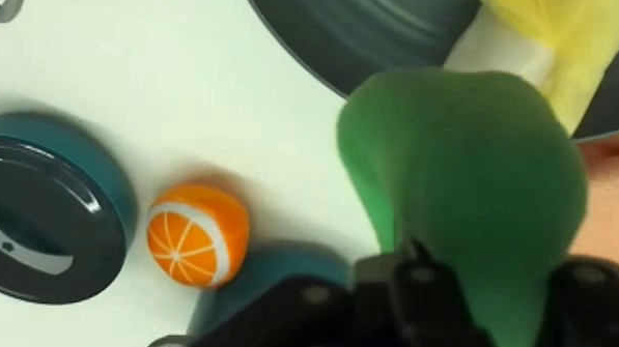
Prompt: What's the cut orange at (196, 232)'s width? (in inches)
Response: 2.1 in

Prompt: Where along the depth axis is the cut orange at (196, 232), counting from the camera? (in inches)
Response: 15.2 in

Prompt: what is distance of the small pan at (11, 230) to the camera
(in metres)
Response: 0.404 m

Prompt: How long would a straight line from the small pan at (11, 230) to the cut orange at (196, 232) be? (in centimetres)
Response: 10.2 cm

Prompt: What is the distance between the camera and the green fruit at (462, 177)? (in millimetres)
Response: 154 mm

